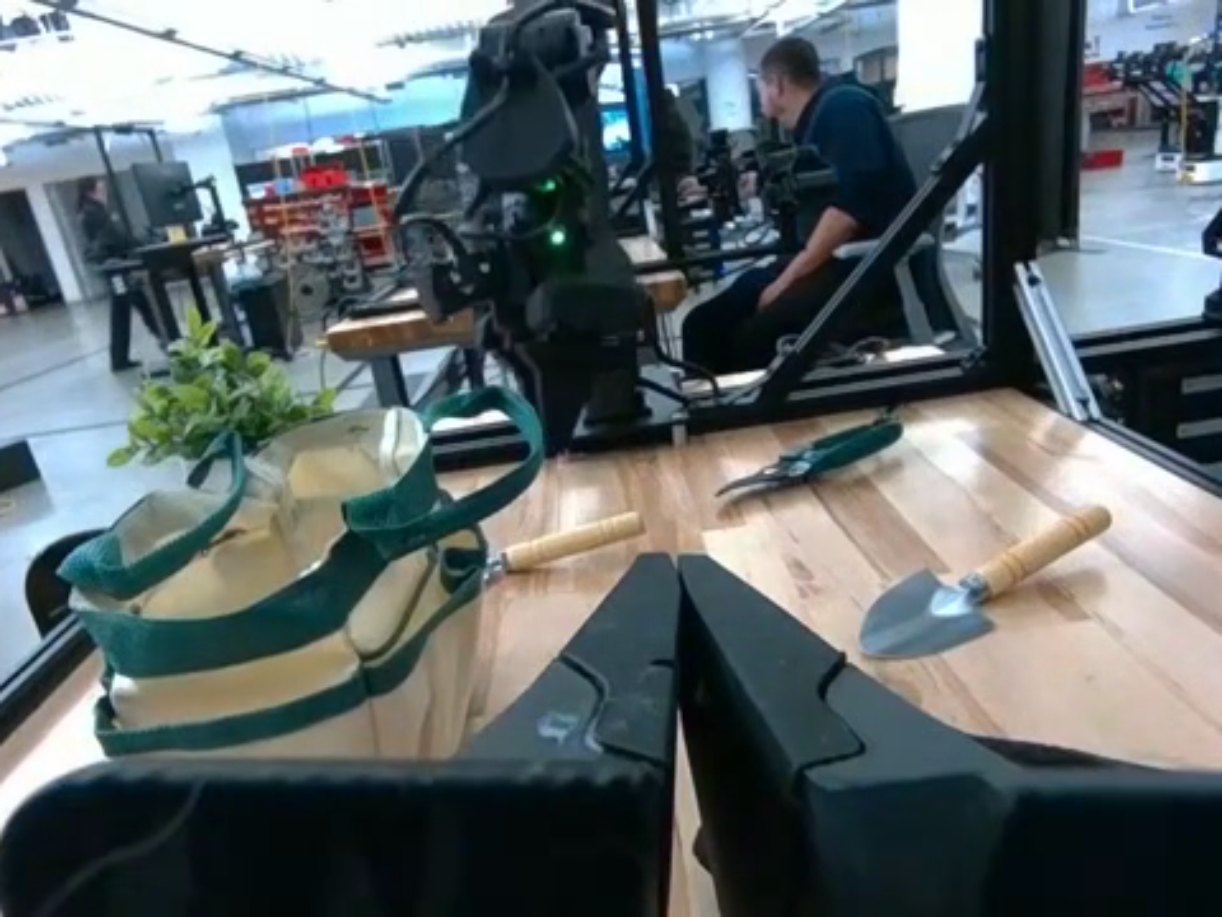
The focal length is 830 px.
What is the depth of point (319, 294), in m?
4.194
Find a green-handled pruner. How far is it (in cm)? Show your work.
Pixel: (854, 444)
Endpoints: (717, 496), (900, 426)
Apparent span = √((900 - 717)² + (496 - 426)²) = 196 px
Physical span ≈ 16.5 cm
Distance = focal length · physical span / apparent span = 830 · 16.5 / 196 = 69.9 cm
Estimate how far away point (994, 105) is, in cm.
72.3
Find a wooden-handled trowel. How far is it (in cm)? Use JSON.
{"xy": [927, 615], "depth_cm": 46.0}
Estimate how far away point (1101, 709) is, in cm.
37.3
